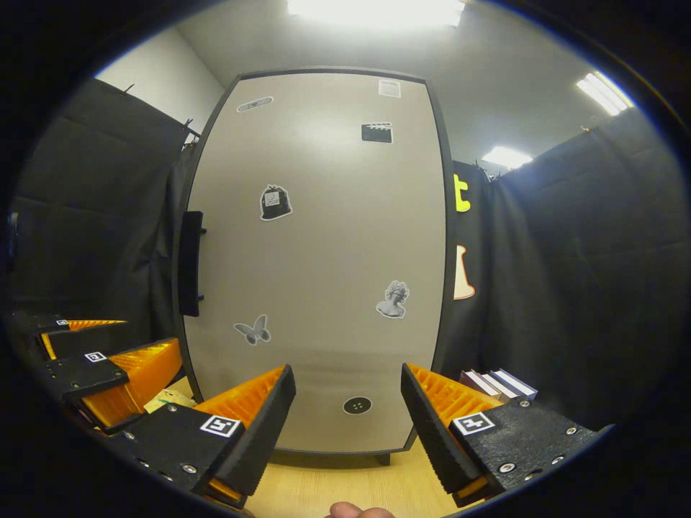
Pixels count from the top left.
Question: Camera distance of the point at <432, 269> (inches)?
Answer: 11.2 inches

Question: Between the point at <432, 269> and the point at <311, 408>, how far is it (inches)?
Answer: 11.6 inches

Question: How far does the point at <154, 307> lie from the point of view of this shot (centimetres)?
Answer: 69.4 centimetres

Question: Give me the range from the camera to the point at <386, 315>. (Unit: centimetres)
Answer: 28.2 centimetres

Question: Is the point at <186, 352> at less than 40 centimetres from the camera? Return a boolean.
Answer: true

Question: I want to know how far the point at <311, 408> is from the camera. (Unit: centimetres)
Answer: 27.5 centimetres

